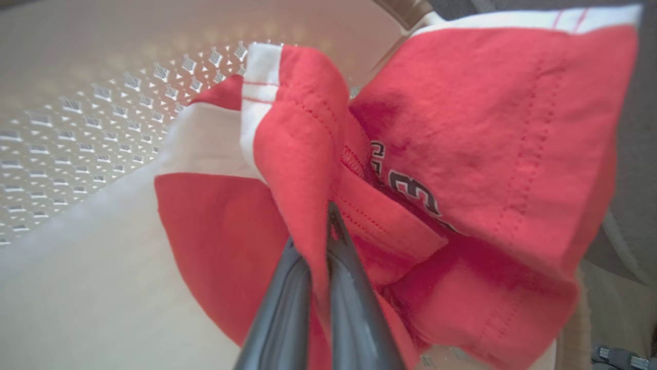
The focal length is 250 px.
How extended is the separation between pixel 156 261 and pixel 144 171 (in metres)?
0.055

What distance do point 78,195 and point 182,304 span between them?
0.281ft

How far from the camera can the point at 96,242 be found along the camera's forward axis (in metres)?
0.141

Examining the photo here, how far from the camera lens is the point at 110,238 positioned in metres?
0.143

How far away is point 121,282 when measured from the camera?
142mm

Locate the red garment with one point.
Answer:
(462, 129)

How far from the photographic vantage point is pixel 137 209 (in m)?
0.149

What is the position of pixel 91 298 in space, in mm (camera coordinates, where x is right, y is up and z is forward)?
(-133, -69, 136)

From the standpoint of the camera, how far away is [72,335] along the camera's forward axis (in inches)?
5.10

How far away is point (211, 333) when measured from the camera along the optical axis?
0.153 metres

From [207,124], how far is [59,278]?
0.124 m

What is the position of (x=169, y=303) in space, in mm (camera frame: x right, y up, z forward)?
(-95, -77, 148)

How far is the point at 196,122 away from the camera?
11.8 centimetres

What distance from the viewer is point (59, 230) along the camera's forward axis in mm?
133

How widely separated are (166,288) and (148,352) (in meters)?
0.037
